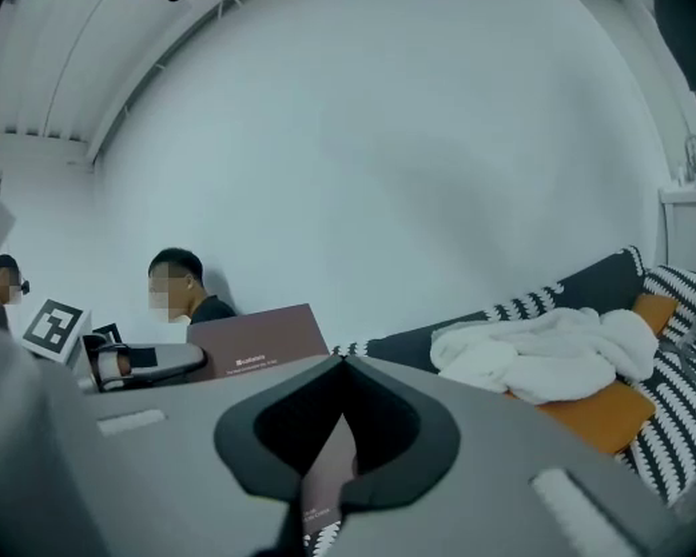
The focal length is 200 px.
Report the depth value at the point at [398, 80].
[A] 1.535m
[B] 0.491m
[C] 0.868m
[B]

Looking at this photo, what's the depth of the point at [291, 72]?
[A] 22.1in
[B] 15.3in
[A]

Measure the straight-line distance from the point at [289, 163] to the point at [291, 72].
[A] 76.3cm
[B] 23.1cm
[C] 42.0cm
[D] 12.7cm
[C]

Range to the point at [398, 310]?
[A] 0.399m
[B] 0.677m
[B]

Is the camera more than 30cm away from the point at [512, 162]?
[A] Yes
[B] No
[A]

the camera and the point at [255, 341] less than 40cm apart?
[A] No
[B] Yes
[B]

